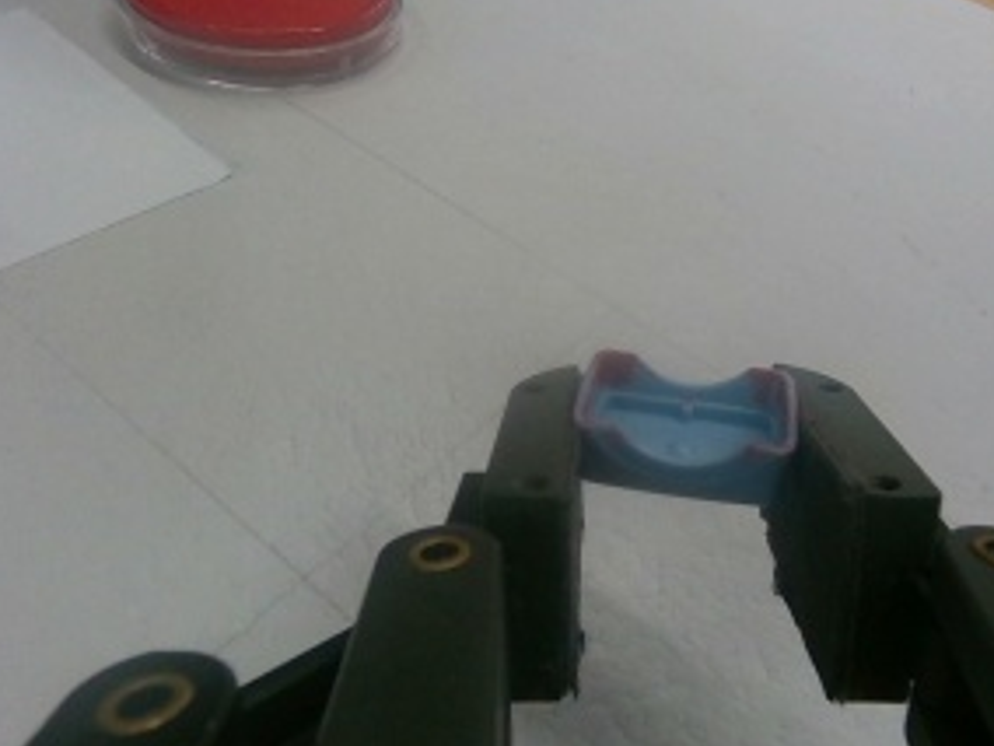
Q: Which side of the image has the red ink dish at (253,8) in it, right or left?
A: left
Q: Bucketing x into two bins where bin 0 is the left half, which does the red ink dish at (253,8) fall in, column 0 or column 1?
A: column 0
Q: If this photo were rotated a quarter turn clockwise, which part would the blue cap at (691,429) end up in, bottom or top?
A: bottom
